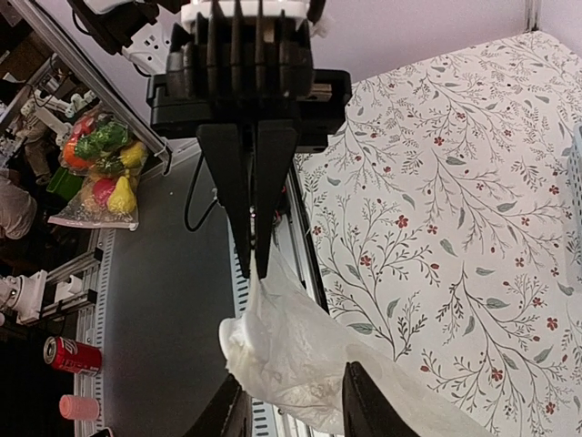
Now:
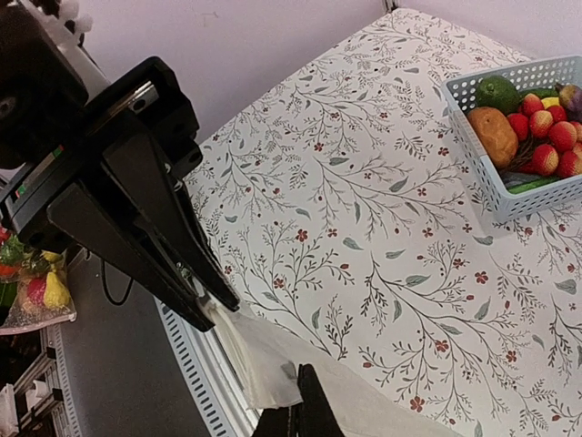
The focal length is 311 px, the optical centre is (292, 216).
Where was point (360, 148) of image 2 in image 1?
[478, 157]
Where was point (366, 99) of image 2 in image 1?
[494, 111]
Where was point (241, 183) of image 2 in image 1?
[352, 149]
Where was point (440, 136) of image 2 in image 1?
[555, 173]
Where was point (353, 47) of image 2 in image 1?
[490, 54]
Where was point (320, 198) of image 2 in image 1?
[429, 192]
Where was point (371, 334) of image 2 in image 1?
[439, 341]
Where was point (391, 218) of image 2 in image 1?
[491, 235]
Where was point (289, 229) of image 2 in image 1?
[391, 211]
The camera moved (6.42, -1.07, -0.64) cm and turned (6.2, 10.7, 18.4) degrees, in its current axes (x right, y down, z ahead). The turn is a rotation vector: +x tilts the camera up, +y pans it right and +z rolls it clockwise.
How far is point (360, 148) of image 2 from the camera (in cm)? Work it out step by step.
Same point in image 1: (478, 157)
Lens distortion: too large to triangulate
Estimated depth ≈ 48.5 cm
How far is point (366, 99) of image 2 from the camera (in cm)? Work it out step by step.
Same point in image 1: (494, 111)
Lens distortion: too large to triangulate
Estimated depth ≈ 53.0 cm
